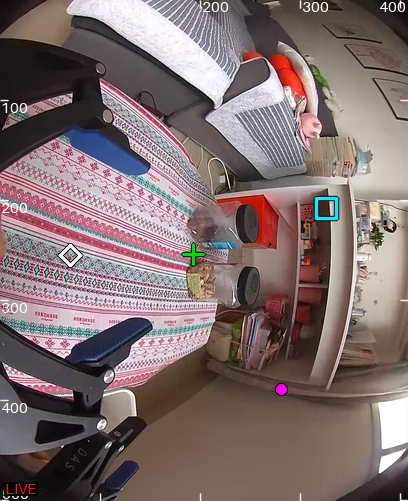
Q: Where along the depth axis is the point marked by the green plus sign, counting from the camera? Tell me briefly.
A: Its depth is about 51.6 cm.
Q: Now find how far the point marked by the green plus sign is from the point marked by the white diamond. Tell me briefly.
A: 31.7 cm or so.
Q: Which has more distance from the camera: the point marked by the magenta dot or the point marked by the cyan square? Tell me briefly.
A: I'd go with the point marked by the cyan square.
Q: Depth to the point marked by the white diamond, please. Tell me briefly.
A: Maybe 26.2 cm.
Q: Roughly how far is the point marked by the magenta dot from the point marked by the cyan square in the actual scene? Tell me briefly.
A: Approximately 107.1 cm.
